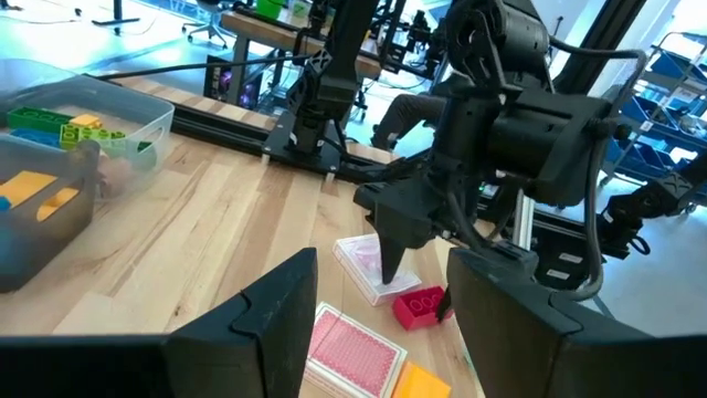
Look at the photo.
Is the red-patterned card at (355, 360) less than 20 in from where the fingers end?
A: No B: Yes
Answer: B
